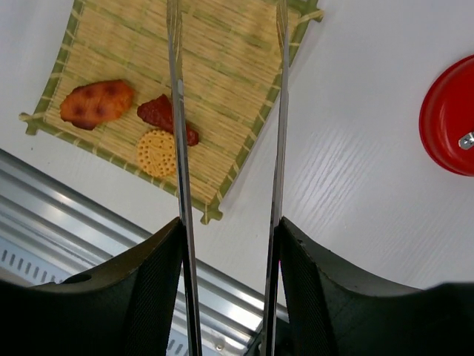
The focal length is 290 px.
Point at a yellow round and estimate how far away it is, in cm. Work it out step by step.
Location: (157, 152)
Edge pixels: (156, 129), (156, 177)
Span in the image = 177 - 129 = 48 px
Actual span ~ 4.7 cm
Distance from the camera = focal length * actual span / span in the image = 290 * 4.7 / 48 = 28.4 cm
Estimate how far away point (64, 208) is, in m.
0.330
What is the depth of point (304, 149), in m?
0.282
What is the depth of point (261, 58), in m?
0.262
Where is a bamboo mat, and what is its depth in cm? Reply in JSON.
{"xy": [222, 67], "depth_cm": 27.1}
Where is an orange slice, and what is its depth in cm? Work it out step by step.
Location: (96, 102)
Edge pixels: (61, 118), (133, 88)
Span in the image = sqrt((133 - 61)**2 + (118 - 88)**2) = 78 px
Actual span ~ 7.9 cm
Distance from the camera = focal length * actual span / span in the image = 290 * 7.9 / 78 = 29.4 cm
